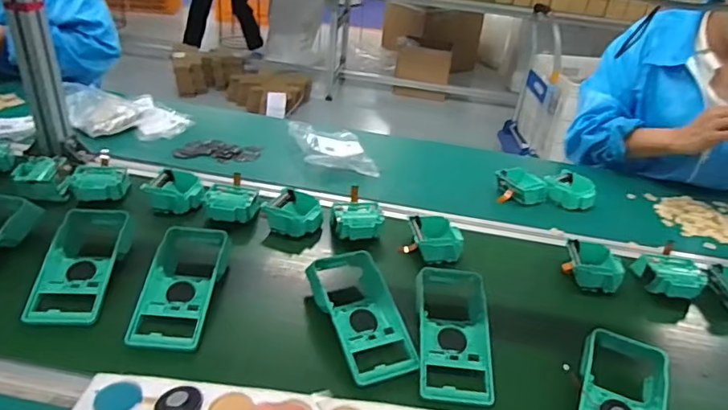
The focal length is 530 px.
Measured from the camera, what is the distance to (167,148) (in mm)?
1035

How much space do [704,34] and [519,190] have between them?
0.52m

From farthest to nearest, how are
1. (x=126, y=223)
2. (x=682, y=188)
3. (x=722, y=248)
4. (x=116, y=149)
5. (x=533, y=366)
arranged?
(x=682, y=188)
(x=116, y=149)
(x=722, y=248)
(x=126, y=223)
(x=533, y=366)

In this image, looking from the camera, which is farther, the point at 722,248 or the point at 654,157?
the point at 654,157

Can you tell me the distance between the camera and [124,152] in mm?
1002

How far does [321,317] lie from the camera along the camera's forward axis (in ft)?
2.28

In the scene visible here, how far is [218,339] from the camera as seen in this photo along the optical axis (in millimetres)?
626

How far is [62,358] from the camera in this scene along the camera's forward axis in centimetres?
61.2

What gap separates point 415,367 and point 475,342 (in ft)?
0.27

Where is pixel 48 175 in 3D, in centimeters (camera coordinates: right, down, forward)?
(-52.3, -4.9, 87.1)

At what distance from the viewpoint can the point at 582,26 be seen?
93.67 inches

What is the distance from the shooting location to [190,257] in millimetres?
735

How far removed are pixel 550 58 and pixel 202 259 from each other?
2.30 m

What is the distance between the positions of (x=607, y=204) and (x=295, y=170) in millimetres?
606

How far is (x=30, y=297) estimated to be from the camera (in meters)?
0.63

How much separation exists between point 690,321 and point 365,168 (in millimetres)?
592

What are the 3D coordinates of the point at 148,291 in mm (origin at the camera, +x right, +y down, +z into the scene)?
(-264, 106, 643)

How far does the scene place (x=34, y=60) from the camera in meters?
0.88

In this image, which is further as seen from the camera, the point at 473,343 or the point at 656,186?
the point at 656,186

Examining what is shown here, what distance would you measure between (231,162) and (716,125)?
2.993 ft

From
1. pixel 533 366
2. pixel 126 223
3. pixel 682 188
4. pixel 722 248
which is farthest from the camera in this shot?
pixel 682 188

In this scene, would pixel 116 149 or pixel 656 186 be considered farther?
pixel 656 186

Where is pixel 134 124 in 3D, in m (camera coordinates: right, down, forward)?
(-0.477, -0.168, 1.092)
